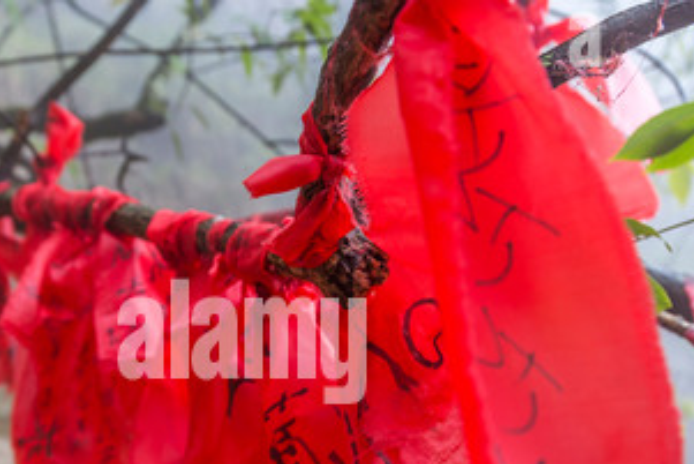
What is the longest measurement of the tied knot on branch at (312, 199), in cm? 7.7
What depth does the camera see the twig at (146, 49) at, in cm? 92.7
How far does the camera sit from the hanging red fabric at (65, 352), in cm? 71.9
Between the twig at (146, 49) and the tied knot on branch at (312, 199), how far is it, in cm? 51.5
